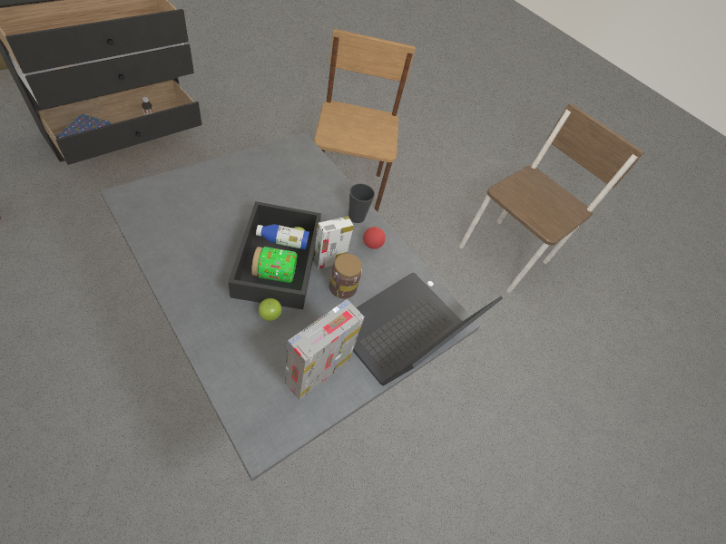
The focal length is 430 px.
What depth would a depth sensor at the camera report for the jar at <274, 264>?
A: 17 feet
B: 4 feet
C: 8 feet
B: 4 feet
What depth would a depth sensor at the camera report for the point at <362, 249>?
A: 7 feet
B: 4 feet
B: 4 feet
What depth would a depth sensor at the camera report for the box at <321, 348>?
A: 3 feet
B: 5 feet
A: 3 feet
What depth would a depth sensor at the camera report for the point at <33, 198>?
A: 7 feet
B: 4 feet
A: 7 feet
